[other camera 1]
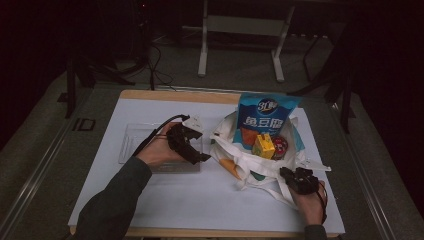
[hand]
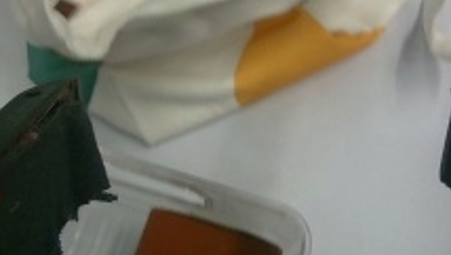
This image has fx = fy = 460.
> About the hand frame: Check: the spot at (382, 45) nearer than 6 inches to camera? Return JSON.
{"result": false}
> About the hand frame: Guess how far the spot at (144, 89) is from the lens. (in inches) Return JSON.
{"result_in": 8.6}
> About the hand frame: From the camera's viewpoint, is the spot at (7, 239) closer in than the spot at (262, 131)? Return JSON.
{"result": true}
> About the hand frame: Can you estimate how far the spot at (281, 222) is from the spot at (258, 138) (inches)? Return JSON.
{"result_in": 1.7}
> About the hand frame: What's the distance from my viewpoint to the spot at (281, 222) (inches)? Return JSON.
{"result_in": 8.7}
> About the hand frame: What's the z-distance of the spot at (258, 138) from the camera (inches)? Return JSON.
{"result_in": 9.3}
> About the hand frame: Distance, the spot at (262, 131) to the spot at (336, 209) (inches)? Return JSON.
{"result_in": 2.1}
